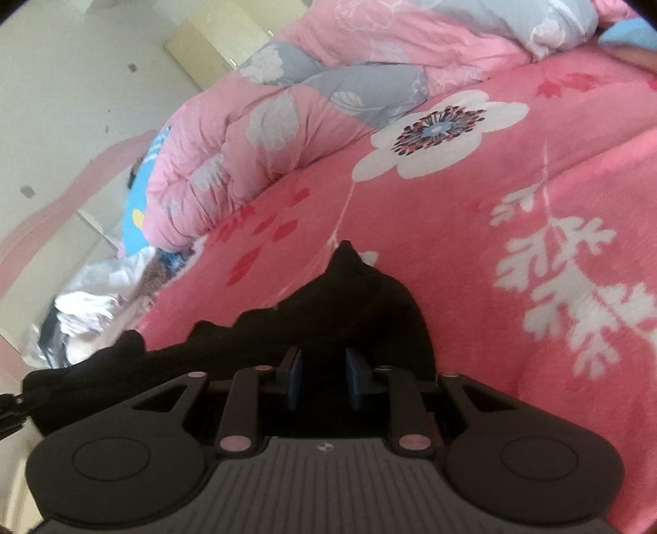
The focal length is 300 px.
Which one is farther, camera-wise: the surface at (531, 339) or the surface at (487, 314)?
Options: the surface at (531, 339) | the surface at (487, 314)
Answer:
the surface at (487, 314)
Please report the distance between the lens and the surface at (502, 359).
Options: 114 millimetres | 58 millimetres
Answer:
114 millimetres
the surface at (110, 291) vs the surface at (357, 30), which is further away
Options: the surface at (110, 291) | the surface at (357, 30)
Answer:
the surface at (110, 291)
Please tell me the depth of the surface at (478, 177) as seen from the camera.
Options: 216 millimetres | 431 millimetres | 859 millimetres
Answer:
216 millimetres
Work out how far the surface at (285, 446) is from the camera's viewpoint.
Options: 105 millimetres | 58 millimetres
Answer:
58 millimetres
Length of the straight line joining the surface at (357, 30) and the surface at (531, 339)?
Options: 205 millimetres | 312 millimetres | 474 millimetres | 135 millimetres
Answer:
474 millimetres
